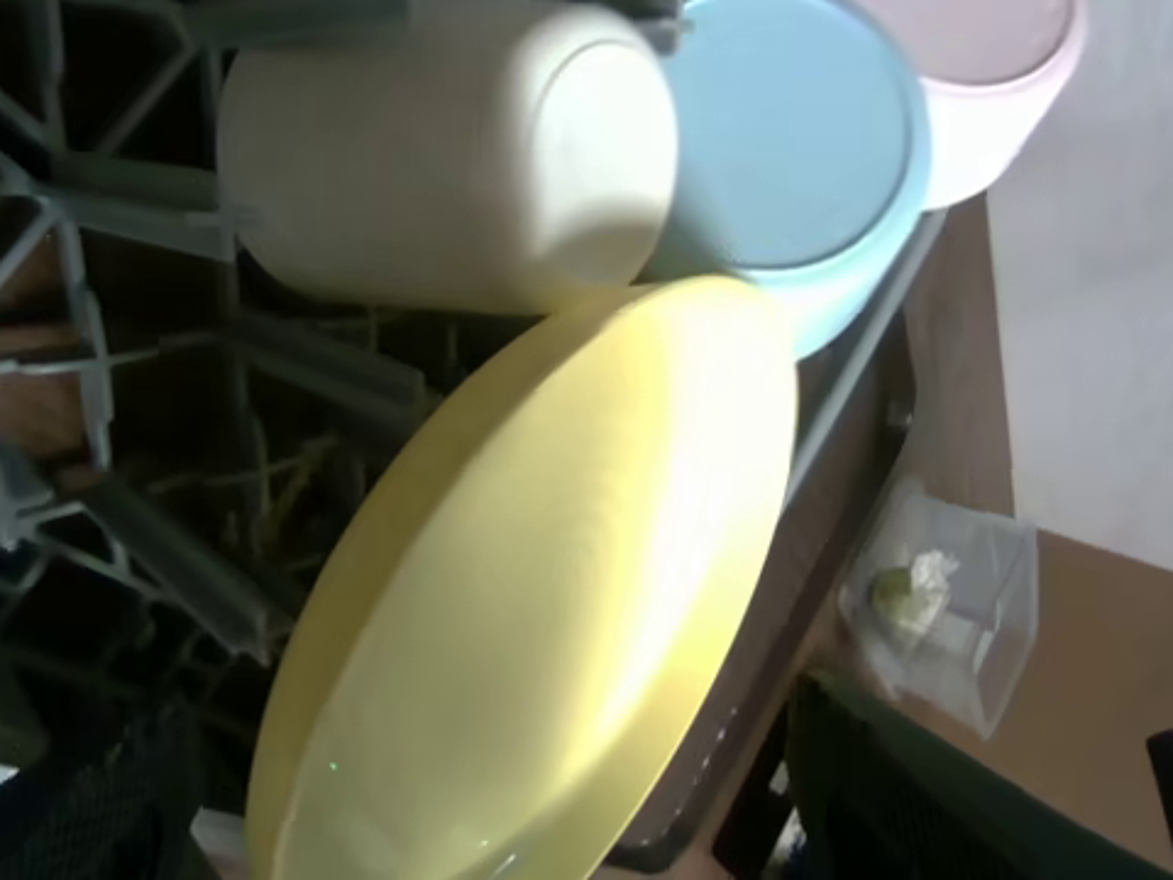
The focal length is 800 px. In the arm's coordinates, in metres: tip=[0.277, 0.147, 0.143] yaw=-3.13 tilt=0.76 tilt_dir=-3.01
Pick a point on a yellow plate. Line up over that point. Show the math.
Yellow plate: at (516, 627)
Where the gripper would land: (67, 414)
Offset right in the picture ≈ 0.063 m
Offset up in the picture ≈ -0.043 m
Picture right, in the arm's axes = (cos(yaw), sin(yaw)) = (cos(-3.13), sin(-3.13)) = (-1.000, -0.012)
Picture up, in the arm's axes = (-sin(yaw), cos(yaw)) = (0.012, -1.000)
Move = offset right × picture right + offset up × picture up = 0.063 × (-1.000, -0.012) + (-0.043) × (0.012, -1.000) = (-0.064, 0.042) m
Goal = tip + move = (0.277, 0.147) + (-0.064, 0.042) = (0.213, 0.189) m
Distance to move = √((-0.064)² + 0.042²) = 0.077 m
Lined up already (within 0.02 m)? 0.077 ≥ 0.02, so no
